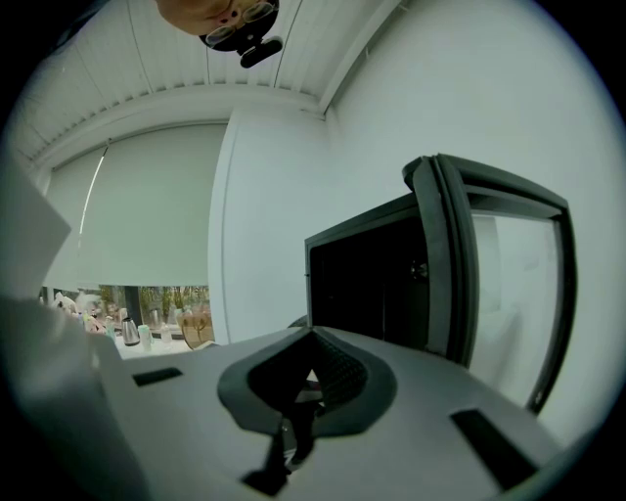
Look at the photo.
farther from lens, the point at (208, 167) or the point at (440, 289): The point at (208, 167)
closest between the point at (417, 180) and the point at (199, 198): The point at (417, 180)
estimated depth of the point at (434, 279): 11.1 centimeters
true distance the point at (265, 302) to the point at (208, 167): 127.8 centimeters
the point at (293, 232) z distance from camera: 109.9 centimeters
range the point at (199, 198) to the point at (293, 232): 87.5 centimeters
